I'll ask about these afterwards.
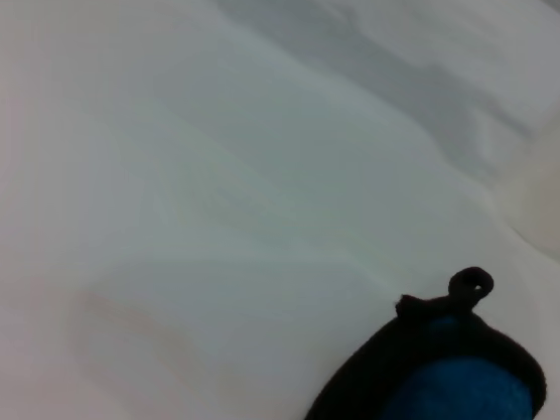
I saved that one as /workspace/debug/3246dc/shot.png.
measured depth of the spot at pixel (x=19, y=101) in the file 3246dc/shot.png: 20.4 cm
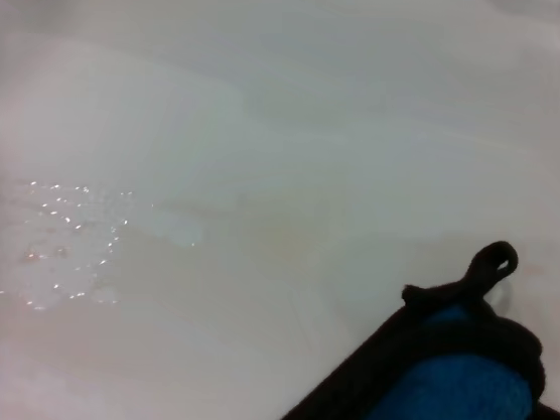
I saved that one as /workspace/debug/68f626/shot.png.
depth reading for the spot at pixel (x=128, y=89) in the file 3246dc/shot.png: 23.2 cm
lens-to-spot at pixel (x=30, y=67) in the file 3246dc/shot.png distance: 21.4 cm
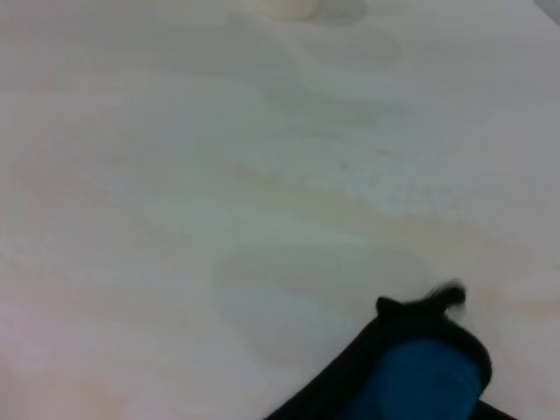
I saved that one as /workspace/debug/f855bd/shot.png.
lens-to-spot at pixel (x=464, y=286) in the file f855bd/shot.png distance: 23.5 cm
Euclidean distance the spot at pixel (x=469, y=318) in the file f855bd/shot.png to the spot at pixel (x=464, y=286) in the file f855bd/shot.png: 1.6 cm
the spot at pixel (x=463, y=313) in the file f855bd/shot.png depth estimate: 22.6 cm
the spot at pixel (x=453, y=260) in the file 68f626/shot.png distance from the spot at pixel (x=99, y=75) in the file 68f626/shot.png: 15.8 cm
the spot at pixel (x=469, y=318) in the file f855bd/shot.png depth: 22.4 cm
